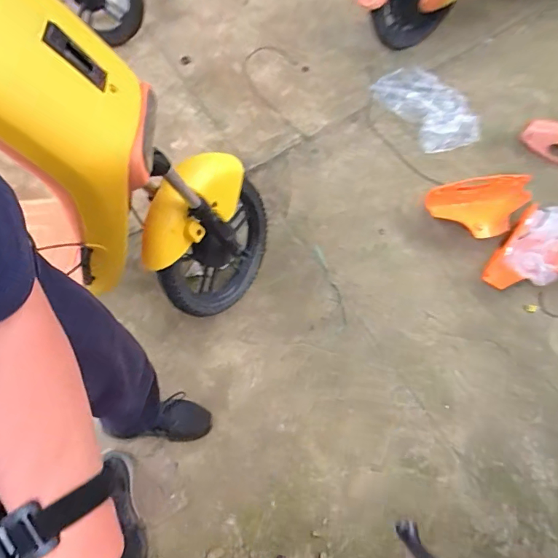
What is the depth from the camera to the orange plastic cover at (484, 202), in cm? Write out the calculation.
Edges: (425, 208), (532, 196)
Physical span across the view ~ 32.6 cm
Span in the image = sqrt((532 - 425)**2 + (208 - 196)**2) = 108 px
Focal length ~ 410 px
Distance = focal length * physical span / span in the image = 410 * 32.6 / 108 = 123.8 cm
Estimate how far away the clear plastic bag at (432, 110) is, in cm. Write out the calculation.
Edges: (394, 70), (464, 146)
Physical span across the view ~ 36.3 cm
Span in the image = sqrt((464 - 394)**2 + (146 - 70)**2) = 103 px
Distance = focal length * physical span / span in the image = 410 * 36.3 / 103 = 144.5 cm
